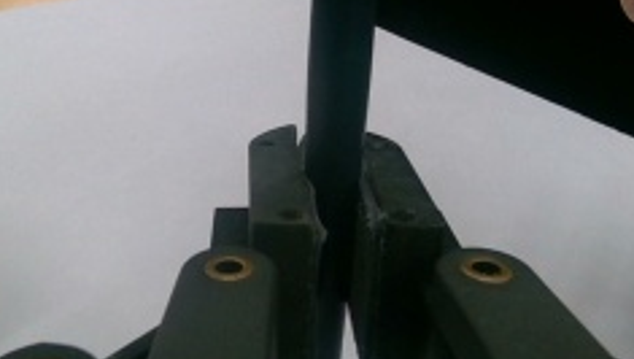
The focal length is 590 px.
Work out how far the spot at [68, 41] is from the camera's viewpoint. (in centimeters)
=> I'd say 36.9 centimeters.
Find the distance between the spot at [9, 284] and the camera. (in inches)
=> Maybe 8.2 inches.
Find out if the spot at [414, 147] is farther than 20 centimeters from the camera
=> Yep.
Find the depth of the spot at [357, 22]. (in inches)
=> Estimated at 3.2 inches.
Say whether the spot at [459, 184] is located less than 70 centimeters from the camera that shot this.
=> Yep.
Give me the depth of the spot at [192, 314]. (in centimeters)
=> Roughly 6.3 centimeters.
